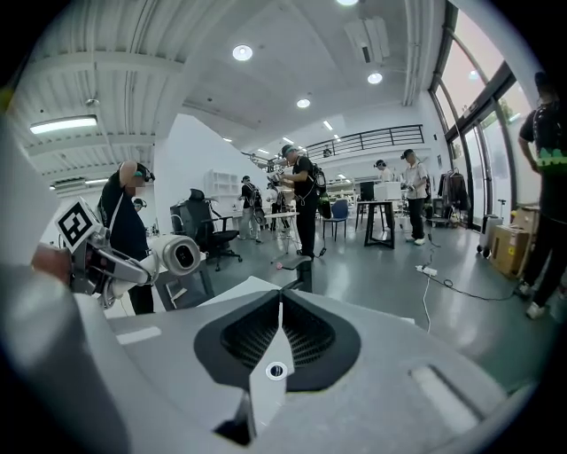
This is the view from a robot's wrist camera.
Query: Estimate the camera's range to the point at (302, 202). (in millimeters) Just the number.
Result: 1662
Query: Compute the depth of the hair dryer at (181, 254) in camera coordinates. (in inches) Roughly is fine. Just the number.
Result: 8
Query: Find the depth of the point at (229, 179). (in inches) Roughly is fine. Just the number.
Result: 142
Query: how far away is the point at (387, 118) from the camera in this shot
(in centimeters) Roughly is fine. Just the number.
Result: 369
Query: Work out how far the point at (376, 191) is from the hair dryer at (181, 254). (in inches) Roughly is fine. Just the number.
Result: 96
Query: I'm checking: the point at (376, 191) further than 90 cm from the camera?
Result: Yes
